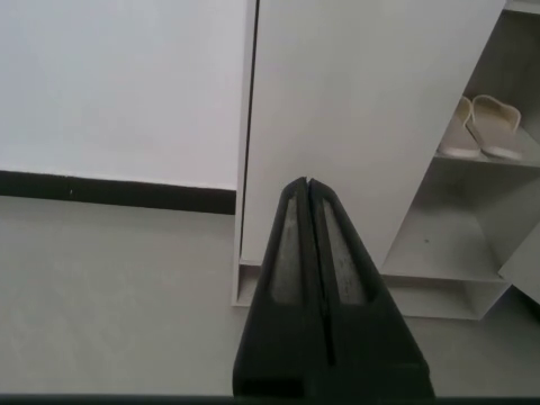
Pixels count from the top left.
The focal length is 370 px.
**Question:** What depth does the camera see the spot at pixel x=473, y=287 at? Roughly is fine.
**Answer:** 846 mm

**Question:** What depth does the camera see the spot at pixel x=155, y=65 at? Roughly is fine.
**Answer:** 752 mm

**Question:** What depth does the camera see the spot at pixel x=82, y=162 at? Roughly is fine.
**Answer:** 905 mm

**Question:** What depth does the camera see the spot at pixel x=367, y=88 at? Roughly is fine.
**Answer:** 454 mm

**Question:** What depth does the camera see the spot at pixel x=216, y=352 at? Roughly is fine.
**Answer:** 728 mm

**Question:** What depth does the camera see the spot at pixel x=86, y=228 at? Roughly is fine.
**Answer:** 919 mm

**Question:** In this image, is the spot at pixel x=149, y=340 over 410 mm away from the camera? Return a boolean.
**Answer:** True

